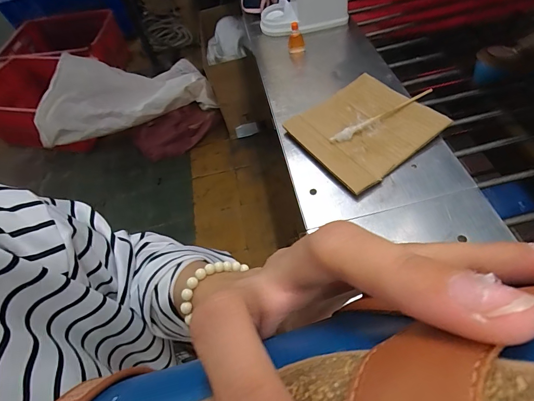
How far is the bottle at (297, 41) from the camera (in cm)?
68.4
